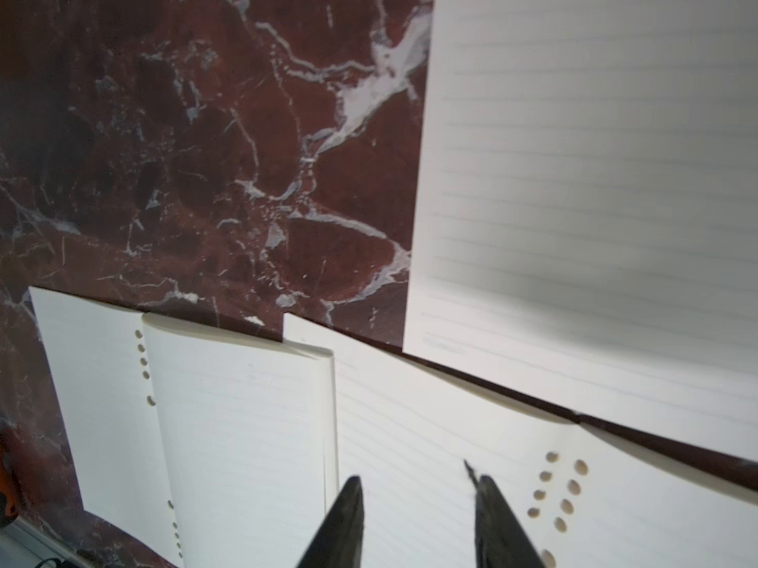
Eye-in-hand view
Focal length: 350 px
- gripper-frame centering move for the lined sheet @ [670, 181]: right by 8.0 centimetres, then up by 6.9 centimetres
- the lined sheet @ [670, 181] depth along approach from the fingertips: 5.2 centimetres
